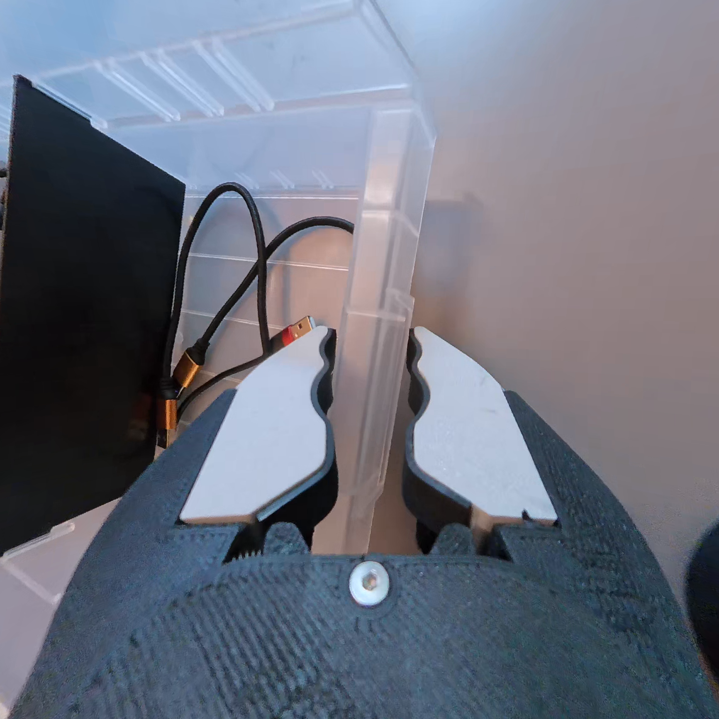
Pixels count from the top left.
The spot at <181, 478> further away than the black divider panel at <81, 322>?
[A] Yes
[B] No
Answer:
[B] No
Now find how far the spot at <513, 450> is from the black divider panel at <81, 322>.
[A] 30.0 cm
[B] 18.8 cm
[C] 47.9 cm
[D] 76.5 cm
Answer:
[B] 18.8 cm
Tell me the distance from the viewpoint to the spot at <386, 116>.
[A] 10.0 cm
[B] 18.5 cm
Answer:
[A] 10.0 cm
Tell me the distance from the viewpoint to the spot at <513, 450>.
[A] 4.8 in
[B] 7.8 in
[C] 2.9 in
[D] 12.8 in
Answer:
[C] 2.9 in
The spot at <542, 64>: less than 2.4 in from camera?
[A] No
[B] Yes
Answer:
[A] No
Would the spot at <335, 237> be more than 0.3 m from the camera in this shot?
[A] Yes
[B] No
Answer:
[B] No
